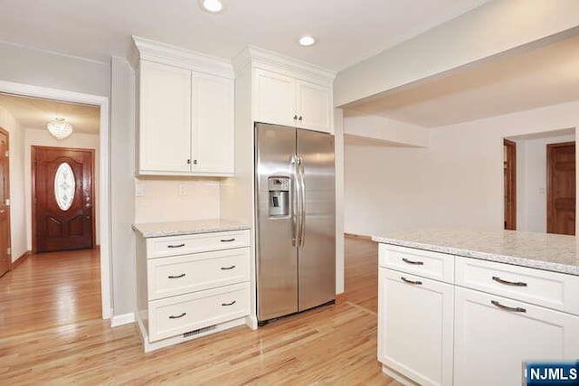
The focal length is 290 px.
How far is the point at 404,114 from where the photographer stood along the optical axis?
15.6 feet

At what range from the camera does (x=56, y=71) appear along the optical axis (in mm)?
2580

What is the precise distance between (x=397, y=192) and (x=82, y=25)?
20.0ft

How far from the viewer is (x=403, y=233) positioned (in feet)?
6.63

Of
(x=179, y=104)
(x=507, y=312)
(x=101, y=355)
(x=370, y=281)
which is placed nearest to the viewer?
(x=507, y=312)

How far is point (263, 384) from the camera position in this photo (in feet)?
6.12

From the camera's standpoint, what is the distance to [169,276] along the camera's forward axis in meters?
2.28

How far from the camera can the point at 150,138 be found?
8.13 ft

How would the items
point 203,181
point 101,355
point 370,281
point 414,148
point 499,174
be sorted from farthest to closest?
point 414,148
point 499,174
point 370,281
point 203,181
point 101,355

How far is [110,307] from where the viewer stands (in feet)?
9.07

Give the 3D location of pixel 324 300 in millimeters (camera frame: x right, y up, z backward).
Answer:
(362, -1120, -3021)

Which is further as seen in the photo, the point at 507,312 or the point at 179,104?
the point at 179,104

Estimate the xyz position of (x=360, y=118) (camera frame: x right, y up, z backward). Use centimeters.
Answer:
(112, 117, -459)

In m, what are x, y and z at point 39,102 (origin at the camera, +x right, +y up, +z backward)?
(-3.29, 1.19, -3.82)

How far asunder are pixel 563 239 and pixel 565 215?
4.85 metres

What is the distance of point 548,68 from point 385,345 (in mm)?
3132

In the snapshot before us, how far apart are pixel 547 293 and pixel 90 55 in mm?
3627

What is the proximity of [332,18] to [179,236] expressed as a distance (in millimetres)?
2014

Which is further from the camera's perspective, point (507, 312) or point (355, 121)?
point (355, 121)

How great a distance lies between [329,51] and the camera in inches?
103

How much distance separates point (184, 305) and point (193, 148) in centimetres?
135

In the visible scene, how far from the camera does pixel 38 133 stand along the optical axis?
545cm

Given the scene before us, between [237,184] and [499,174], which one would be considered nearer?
[237,184]
